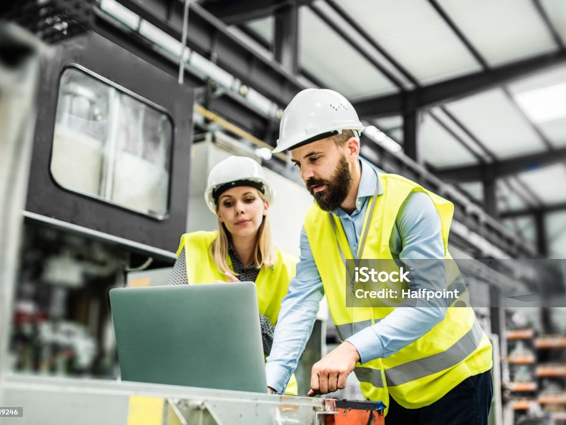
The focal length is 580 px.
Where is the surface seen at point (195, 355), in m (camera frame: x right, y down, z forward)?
(-0.18, 0.30, 1.21)

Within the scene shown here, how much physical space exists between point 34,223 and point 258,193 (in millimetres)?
815

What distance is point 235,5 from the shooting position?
4.93 m

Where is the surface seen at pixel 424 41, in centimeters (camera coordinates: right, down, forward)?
(150, -182, 623)

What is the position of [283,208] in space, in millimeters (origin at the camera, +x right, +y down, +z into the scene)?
(4, -26, 3740)

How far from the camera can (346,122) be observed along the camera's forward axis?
1.68 meters

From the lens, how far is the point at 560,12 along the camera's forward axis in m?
5.93

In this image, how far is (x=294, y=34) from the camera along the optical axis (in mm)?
4801

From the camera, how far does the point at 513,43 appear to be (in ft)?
20.6

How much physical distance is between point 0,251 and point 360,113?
22.8ft

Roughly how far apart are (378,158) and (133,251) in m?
4.22

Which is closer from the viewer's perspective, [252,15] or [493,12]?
[252,15]

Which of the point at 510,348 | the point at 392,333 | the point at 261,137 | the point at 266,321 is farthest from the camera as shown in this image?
the point at 510,348

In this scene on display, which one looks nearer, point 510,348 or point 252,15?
point 252,15

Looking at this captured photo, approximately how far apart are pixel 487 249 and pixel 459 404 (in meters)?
8.12

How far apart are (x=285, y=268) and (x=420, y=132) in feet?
16.9

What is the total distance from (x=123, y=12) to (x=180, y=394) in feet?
9.76

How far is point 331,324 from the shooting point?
3.94 meters

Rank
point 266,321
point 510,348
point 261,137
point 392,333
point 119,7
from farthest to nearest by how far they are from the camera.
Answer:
1. point 510,348
2. point 261,137
3. point 119,7
4. point 266,321
5. point 392,333

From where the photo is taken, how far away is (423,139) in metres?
7.56

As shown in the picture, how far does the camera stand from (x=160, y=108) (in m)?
2.73

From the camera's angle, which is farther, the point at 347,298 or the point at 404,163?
the point at 404,163

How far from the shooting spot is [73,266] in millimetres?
3092
